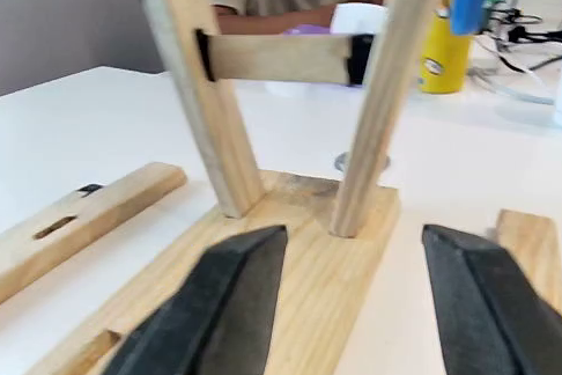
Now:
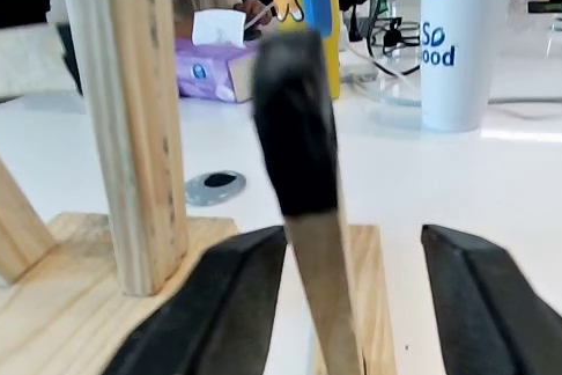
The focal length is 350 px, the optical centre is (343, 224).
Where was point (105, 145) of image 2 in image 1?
[362, 122]
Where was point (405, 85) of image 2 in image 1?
[534, 82]
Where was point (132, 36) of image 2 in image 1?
[410, 45]
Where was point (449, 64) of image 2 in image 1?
out of view
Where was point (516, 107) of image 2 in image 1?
out of view
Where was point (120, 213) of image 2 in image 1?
[352, 173]
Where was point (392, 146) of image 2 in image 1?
[525, 142]
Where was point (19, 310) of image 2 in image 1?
hidden
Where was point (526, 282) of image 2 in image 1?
on the gripper
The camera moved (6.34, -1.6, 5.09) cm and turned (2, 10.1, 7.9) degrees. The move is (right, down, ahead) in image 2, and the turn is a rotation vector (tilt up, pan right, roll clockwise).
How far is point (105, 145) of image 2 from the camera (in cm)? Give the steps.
Match in image 1: (362, 122)
Lens distortion: small
Corrected for the turn = (362, 122) rotated by (-2, -10.1, -7.9) degrees = (287, 137)
Disparity in x = 287 − 105 = 182 px
Pixels from centre = 287 − 343 = -56 px
Depth = (focal length × move right − pixels from centre × move ahead) / disparity = (350 × 6.34 − (-56) × 5.09) / 182 = (2219 − (-285.04)) / 182 = 2504.04 / 182 = 13.8 cm
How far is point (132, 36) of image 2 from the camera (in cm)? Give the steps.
Match in image 1: (410, 45)
Lens distortion: small
Corrected for the turn = (410, 45) rotated by (-2, -10.1, -7.9) degrees = (324, 59)
Disparity in x = 324 − 132 = 192 px
Pixels from centre = 324 − 343 = -19 px
Depth = (focal length × move right − pixels from centre × move ahead) / disparity = (350 × 6.34 − (-19) × 5.09) / 192 = (2219 − (-96.71)) / 192 = 2315.71 / 192 = 12.1 cm
